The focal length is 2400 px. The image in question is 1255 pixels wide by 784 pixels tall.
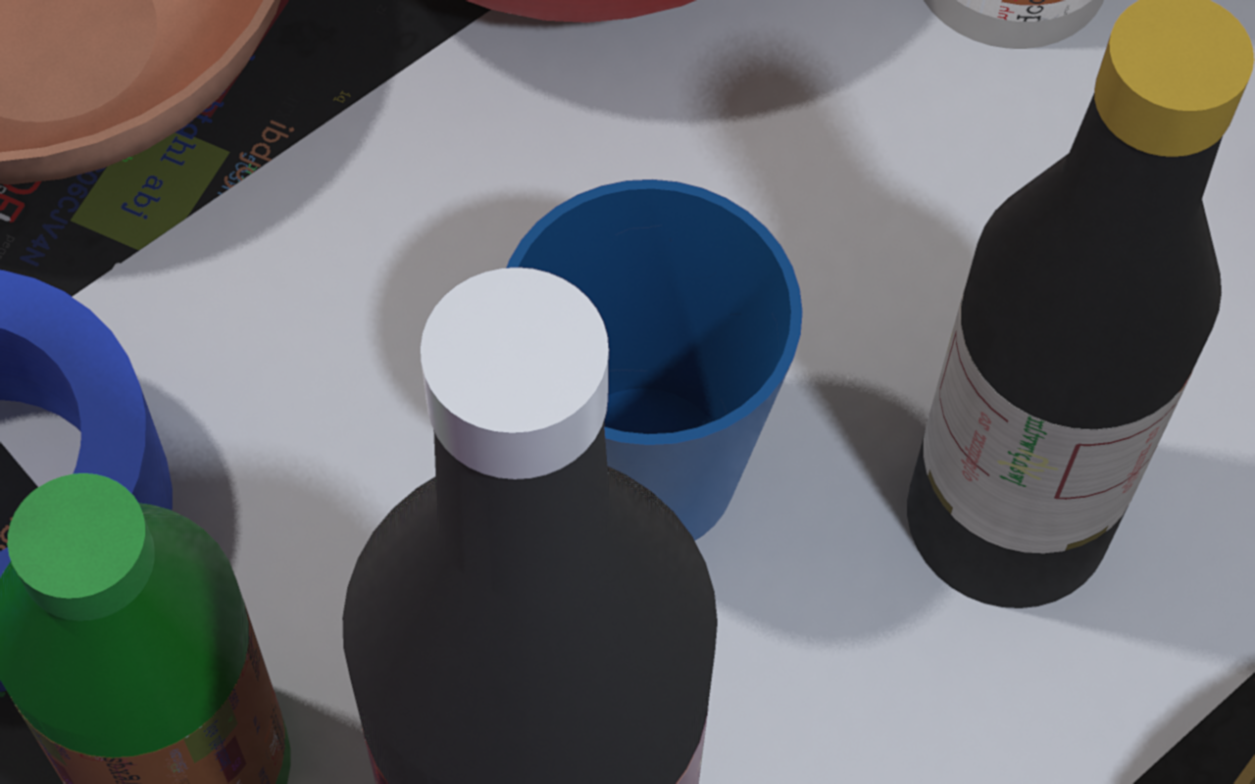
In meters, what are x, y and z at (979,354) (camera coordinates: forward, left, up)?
(0.588, -0.086, 0.009)

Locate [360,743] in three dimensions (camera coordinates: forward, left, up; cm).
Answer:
(66.7, 7.4, -9.8)

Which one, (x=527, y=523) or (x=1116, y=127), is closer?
(x=527, y=523)

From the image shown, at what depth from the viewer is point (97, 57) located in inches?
30.25

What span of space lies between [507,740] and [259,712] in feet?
0.545

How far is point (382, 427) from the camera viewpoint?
0.713m

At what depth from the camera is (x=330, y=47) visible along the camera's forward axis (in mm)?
776

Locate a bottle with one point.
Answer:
(527,570)

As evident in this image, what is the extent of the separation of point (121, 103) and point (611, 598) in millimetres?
376

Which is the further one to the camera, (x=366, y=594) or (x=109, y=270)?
(x=109, y=270)

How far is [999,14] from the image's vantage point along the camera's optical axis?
764mm

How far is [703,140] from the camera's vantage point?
2.497 feet

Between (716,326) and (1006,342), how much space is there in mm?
125

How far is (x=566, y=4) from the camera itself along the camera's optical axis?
28.09 inches

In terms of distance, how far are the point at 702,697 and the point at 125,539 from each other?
0.135 m

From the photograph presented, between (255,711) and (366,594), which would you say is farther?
(255,711)

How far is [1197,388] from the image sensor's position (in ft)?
2.371

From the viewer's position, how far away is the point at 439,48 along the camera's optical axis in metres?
0.776
